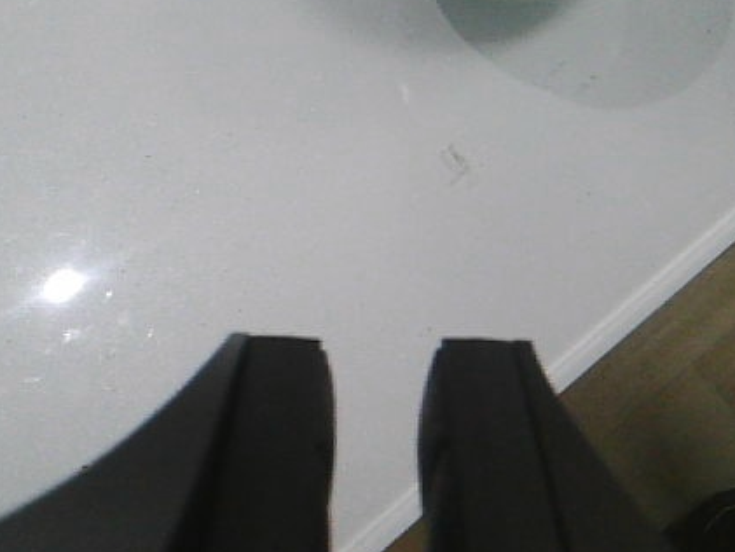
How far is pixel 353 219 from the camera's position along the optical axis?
0.367 metres

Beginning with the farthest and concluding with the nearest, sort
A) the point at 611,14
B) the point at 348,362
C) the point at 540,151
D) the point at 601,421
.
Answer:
the point at 601,421, the point at 611,14, the point at 540,151, the point at 348,362

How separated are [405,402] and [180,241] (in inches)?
4.70

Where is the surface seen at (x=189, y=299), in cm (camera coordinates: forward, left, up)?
(35.9, 7.4, -1.0)

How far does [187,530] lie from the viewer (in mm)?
78

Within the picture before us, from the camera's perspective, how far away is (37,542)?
73mm

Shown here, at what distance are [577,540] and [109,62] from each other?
381 mm

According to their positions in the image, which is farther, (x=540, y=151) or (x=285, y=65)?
(x=285, y=65)

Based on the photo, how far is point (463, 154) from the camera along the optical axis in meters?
0.374

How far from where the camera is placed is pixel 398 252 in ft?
1.179

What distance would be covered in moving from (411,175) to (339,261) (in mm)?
50

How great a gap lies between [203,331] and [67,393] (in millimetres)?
57

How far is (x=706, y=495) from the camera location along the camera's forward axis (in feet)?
3.502

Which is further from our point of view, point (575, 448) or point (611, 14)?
point (611, 14)

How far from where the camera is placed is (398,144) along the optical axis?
1.243 ft

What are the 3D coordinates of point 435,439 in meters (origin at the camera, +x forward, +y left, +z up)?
(0.101, -0.008, -0.019)

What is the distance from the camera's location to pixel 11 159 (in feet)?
1.289

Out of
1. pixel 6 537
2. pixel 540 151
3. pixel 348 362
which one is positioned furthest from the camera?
pixel 540 151

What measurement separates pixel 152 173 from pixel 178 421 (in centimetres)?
30.7

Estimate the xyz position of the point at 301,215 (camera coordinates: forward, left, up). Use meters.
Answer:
(0.370, 0.029, 0.026)

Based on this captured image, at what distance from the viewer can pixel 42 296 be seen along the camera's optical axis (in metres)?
0.365

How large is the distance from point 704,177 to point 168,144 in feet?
0.775

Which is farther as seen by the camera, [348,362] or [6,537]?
[348,362]
